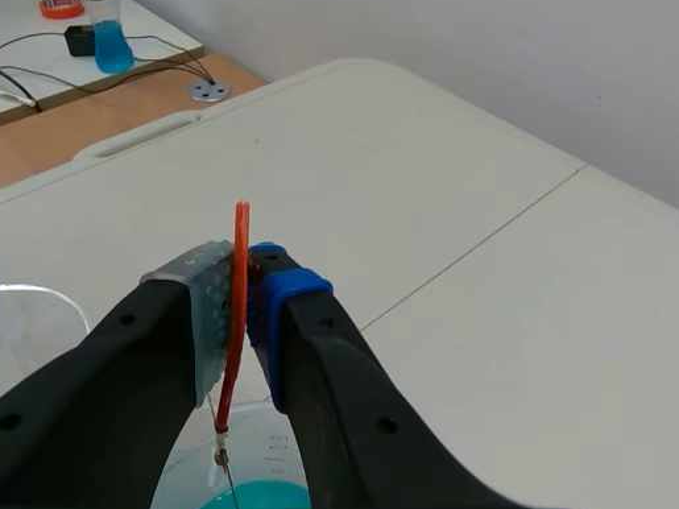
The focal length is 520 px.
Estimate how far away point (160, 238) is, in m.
0.374
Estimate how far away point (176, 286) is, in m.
0.098
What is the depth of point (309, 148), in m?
0.452
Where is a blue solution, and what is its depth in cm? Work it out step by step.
Location: (114, 56)
Edges: (112, 21), (114, 72)
Size in the image = sqrt((114 - 112)^2 + (72 - 21)^2) = 51 px
Physical size: about 8.8 cm
Distance from the camera = focal length * physical size / size in the image = 520 * 8.8 / 51 = 89.7 cm
